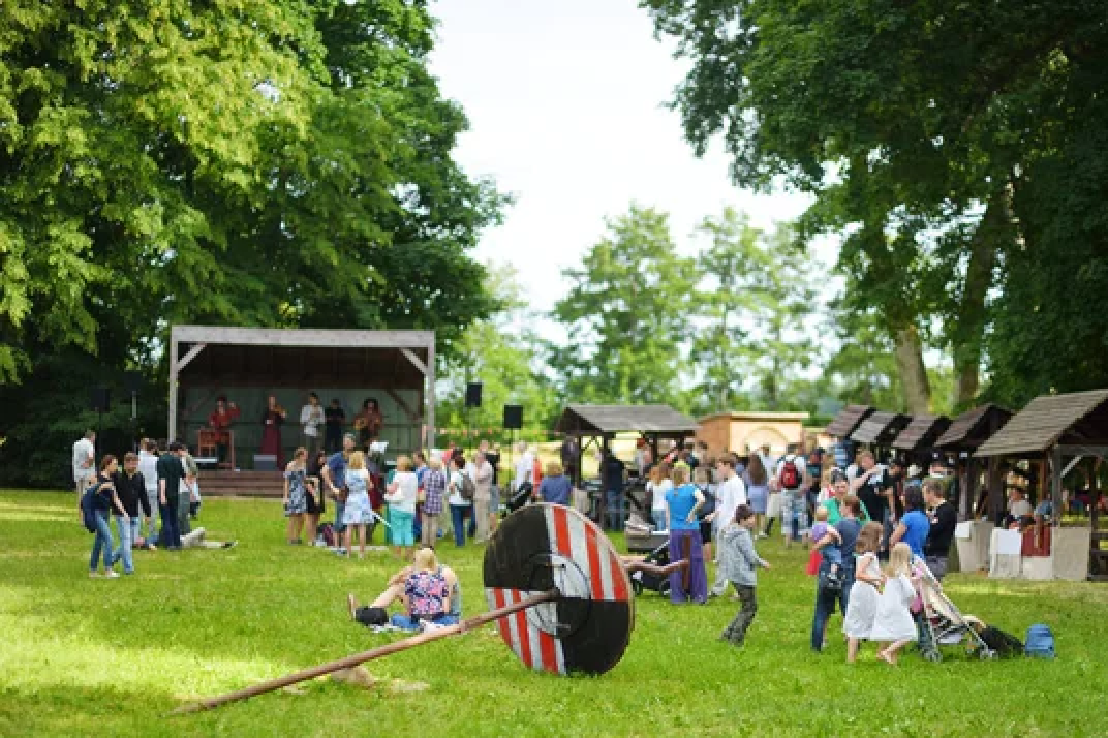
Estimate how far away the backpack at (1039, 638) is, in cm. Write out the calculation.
Opposite edges: (1040, 623), (1040, 657)
Actual size ≈ 32.5 cm
Apparent size = 657 − 623 = 34 px
Focal length ≈ 1740 px
Depth = focal length × actual size ÷ apparent size = 1740 × 32.5 ÷ 34 = 1663.2 cm
